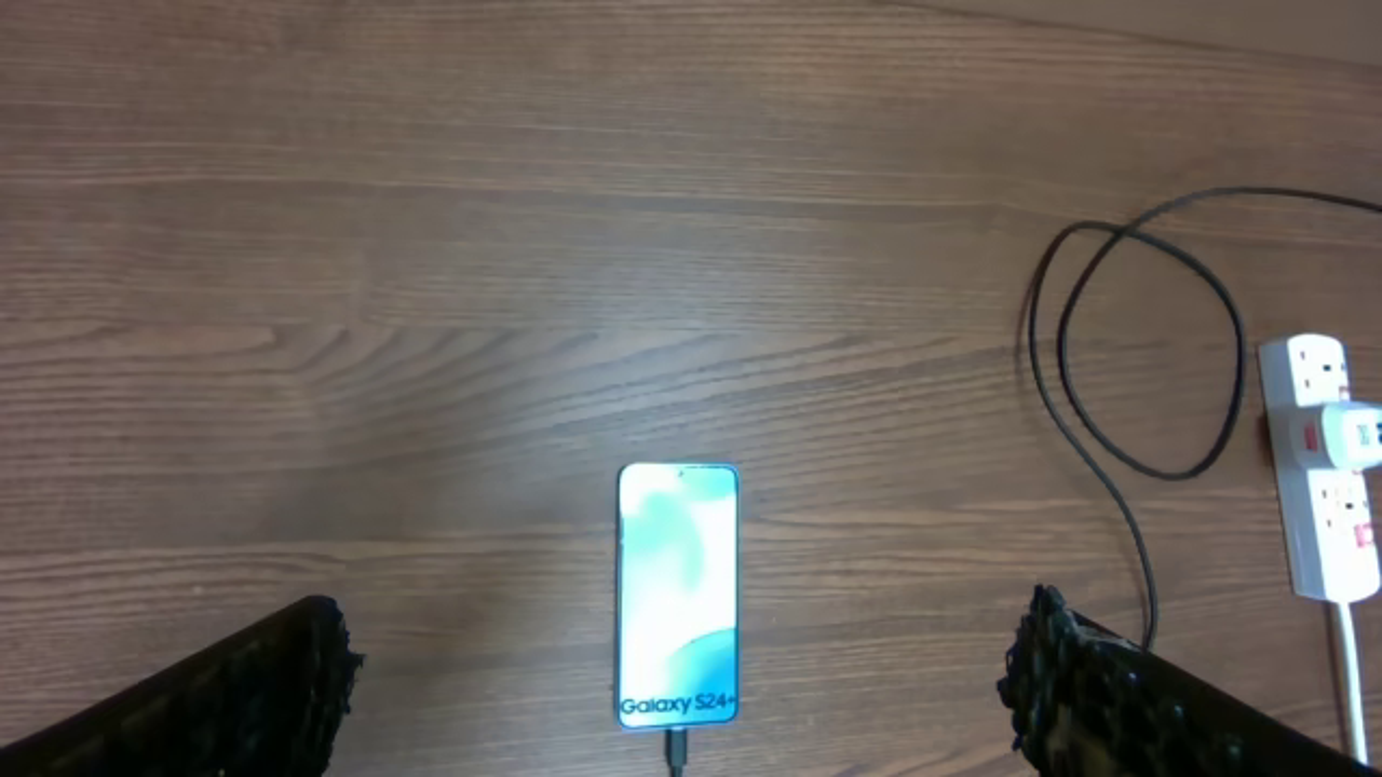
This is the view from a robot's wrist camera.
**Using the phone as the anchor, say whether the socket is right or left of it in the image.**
right

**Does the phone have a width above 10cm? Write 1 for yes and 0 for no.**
0

